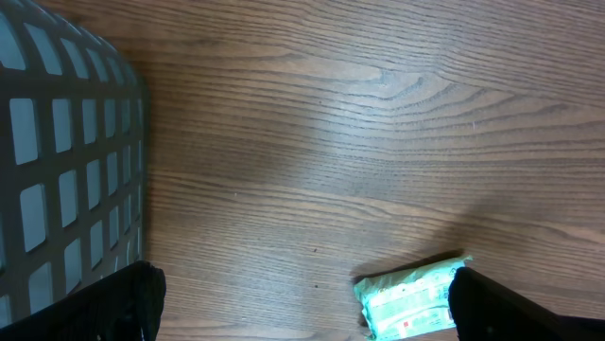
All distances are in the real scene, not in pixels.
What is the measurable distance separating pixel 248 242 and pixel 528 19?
13.02 inches

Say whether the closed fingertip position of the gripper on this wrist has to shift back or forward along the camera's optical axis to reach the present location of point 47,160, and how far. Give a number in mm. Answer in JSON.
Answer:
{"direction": "forward", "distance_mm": 37}

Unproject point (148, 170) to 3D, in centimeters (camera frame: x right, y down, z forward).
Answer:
(-14.6, -0.1, 28.8)

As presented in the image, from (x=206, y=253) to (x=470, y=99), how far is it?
296 mm

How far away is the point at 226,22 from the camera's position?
0.260 metres

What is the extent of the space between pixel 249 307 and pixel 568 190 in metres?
0.354

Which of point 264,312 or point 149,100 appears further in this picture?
point 264,312

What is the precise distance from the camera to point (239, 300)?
32.7 cm

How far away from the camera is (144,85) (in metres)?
0.262

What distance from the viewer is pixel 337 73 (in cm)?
27.4

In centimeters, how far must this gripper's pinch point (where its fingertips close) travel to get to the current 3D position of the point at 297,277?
24.0

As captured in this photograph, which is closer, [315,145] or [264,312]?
[315,145]

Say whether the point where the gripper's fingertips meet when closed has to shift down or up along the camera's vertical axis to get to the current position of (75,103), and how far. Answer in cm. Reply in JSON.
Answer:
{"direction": "up", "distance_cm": 6.8}

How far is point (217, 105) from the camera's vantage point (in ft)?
0.907

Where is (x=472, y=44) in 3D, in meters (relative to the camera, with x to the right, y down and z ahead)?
(0.150, -0.114, 0.272)

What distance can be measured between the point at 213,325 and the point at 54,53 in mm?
295

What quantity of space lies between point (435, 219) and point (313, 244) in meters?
0.127

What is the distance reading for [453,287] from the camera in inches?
3.72

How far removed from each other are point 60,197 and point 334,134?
0.684ft

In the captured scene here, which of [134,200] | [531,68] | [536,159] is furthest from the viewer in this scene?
[536,159]

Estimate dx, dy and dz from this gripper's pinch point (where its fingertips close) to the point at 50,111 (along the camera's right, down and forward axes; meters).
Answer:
(-0.110, -0.060, 0.037)

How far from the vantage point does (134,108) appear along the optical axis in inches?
9.42

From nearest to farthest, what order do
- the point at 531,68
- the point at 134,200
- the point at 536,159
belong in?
the point at 134,200, the point at 531,68, the point at 536,159

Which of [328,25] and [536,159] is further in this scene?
[536,159]

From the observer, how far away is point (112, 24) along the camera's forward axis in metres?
0.257

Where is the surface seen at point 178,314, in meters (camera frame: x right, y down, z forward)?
(-0.135, 0.153, 0.328)

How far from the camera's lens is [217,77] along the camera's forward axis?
0.271 meters
